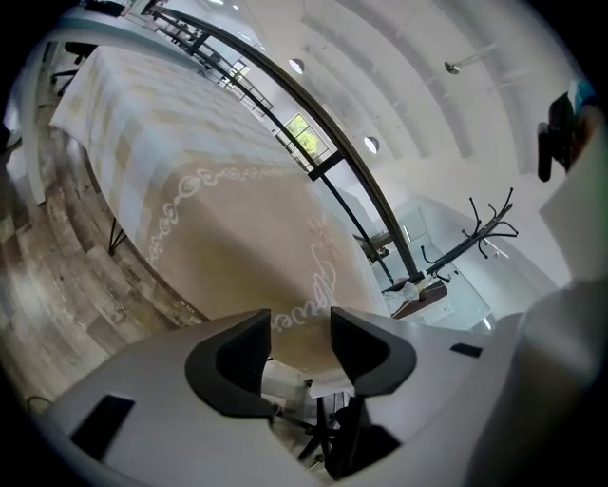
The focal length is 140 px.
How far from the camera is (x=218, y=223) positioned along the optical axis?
9.6 centimetres

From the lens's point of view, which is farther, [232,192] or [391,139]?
[391,139]

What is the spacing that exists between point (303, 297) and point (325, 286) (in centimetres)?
4.7

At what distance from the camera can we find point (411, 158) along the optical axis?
333.3 cm

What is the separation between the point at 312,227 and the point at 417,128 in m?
4.603

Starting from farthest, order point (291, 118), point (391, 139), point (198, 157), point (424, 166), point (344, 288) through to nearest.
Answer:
point (291, 118) → point (391, 139) → point (424, 166) → point (344, 288) → point (198, 157)

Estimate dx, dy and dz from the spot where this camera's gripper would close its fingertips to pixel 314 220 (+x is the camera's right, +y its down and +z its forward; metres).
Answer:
(0.016, -0.095, 0.174)

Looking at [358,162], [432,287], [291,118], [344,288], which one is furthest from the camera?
[291,118]

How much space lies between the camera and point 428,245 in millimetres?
3389

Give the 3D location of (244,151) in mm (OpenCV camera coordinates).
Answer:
(-90, -138, 192)

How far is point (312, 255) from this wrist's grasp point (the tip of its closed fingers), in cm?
7.8

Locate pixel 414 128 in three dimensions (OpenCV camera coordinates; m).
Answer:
(2.861, -2.881, 2.557)

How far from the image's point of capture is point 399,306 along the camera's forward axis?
61.9 cm

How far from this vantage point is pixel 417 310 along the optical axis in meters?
1.221

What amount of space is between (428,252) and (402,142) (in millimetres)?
3279

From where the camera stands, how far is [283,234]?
0.152 meters

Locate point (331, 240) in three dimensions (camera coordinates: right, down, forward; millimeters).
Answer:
(59, -2, 300)

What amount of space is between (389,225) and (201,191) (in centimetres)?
99.6

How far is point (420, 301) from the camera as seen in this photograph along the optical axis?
1.200m

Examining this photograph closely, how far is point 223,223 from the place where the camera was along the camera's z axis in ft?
0.322

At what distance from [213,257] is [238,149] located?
0.169m

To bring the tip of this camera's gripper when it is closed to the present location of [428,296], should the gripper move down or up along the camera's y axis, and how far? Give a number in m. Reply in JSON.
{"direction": "down", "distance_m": 0.528}

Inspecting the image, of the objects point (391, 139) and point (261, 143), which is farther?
point (391, 139)

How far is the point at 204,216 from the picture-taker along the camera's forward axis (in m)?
0.092

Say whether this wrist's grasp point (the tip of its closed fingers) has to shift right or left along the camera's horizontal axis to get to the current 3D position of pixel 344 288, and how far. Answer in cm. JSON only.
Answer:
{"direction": "right", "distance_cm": 5.5}

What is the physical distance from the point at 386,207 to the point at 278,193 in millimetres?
804
